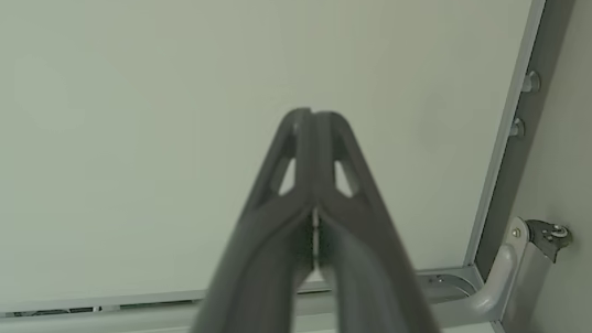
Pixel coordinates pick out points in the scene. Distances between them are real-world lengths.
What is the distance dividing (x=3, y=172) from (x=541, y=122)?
0.849 meters

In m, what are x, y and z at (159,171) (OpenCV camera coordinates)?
(-0.213, 0.007, 0.856)

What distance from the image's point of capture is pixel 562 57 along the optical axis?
0.806 meters

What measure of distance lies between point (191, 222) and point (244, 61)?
1.033 ft

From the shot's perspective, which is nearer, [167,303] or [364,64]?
[364,64]

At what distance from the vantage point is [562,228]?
841 millimetres

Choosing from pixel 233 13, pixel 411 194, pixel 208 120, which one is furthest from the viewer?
pixel 411 194

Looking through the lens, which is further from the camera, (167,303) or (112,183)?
(167,303)

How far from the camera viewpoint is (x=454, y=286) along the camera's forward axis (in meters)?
1.058

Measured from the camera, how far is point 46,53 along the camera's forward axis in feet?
2.329

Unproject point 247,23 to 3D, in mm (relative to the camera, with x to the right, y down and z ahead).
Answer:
(-66, -193, 717)

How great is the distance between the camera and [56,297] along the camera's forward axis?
1014mm

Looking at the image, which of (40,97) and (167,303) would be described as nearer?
(40,97)

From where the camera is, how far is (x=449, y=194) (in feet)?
3.128

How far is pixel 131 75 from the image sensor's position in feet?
2.446

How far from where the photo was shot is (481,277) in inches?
43.07

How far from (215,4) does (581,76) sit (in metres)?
0.531

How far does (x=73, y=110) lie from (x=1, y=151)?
0.132m

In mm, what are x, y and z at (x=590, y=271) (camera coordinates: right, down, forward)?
(422, 149, 804)

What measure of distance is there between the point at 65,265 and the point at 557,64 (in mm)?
874

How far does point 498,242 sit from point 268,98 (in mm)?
553

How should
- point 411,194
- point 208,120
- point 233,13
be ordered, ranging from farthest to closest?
point 411,194, point 208,120, point 233,13

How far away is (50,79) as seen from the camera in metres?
0.734
